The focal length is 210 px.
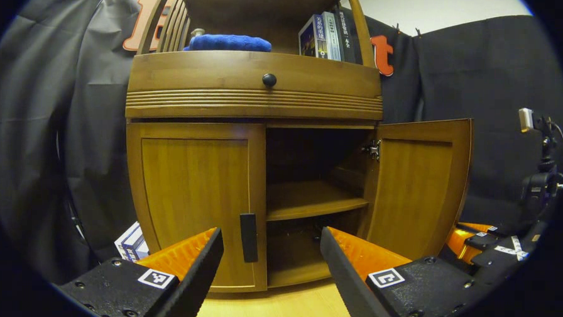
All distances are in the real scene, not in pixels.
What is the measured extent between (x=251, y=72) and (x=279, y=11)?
503 mm

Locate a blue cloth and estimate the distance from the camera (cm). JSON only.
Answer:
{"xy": [228, 42], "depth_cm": 32.6}

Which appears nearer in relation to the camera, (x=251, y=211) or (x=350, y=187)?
(x=251, y=211)

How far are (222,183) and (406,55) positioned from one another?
112.5 centimetres

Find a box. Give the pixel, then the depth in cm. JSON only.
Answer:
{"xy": [132, 241], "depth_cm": 34.7}

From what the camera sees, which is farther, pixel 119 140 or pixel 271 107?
pixel 119 140

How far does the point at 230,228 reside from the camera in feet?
1.238

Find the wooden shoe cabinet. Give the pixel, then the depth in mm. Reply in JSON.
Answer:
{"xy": [254, 96], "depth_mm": 323}

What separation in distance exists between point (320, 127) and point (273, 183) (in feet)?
1.107

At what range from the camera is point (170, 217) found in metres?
0.338

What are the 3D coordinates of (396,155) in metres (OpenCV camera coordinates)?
(0.229, -0.002, 0.357)

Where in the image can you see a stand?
[544, 169]

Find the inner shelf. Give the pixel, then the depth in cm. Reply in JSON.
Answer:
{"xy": [311, 200], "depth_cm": 48.1}

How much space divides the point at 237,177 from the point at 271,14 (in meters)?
0.689

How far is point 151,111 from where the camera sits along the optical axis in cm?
28.1

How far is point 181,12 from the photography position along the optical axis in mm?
451

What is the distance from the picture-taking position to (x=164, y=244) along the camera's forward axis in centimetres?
34.7

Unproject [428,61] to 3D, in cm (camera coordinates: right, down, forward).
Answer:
(79.3, -54.2, 73.4)

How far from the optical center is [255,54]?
1.035 feet

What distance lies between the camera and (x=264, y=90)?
326 millimetres

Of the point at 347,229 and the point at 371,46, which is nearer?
the point at 371,46

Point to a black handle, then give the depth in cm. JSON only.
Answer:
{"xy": [248, 237], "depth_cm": 36.3}

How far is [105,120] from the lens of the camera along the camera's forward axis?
493 mm
